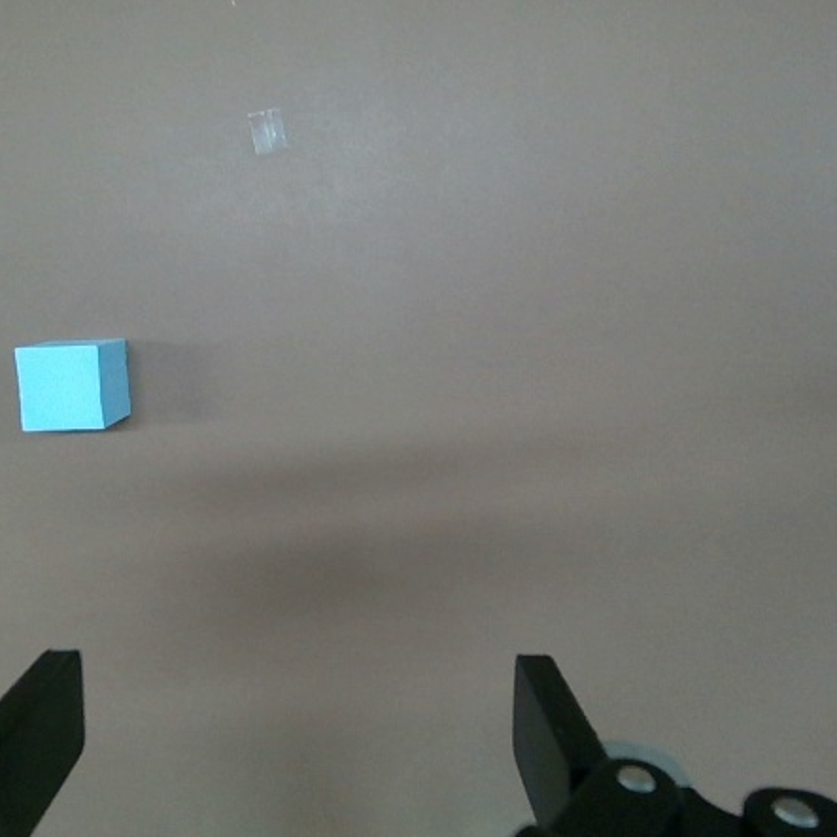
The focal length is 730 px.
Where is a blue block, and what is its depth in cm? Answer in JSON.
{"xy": [74, 388], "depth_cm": 51.4}
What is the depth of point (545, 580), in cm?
59.5
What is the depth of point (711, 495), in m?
0.58
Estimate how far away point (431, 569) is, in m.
0.59
